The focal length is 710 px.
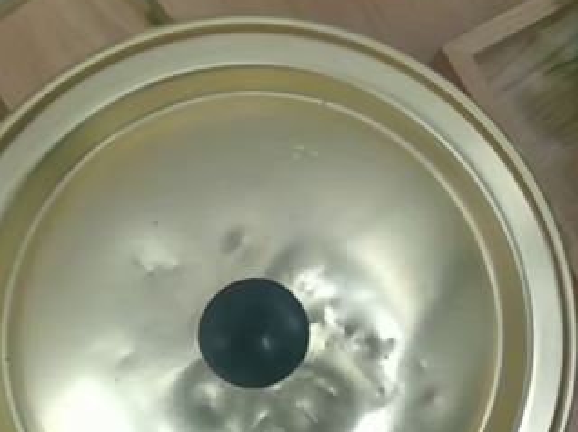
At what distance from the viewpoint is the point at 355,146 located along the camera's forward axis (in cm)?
19.9

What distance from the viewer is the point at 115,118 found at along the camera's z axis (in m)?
0.197

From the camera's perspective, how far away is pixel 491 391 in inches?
7.33

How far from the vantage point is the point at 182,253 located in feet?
0.620

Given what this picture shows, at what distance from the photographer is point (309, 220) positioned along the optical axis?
192 millimetres

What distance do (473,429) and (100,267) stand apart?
10.9 cm

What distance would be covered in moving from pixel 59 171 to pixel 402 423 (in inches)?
4.44

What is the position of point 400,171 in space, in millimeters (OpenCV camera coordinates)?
(31, -12, 197)

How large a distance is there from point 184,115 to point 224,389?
7.5 cm

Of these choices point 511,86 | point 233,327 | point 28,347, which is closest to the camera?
point 233,327

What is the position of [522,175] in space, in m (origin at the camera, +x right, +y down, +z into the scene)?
(0.064, -0.011, 0.192)

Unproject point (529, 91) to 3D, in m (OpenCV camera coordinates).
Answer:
(0.092, -0.047, 0.267)

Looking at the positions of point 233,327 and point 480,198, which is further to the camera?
point 480,198

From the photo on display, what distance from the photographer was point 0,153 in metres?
0.192

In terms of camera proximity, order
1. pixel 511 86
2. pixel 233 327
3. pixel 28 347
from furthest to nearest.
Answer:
pixel 511 86 → pixel 28 347 → pixel 233 327

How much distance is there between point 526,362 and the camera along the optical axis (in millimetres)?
186

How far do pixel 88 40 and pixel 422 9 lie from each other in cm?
12.6

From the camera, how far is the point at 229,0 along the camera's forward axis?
27.8 cm

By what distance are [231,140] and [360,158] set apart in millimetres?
35

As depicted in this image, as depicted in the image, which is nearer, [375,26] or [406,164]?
[406,164]

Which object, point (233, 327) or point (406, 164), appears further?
point (406, 164)

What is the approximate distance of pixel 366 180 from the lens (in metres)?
0.196
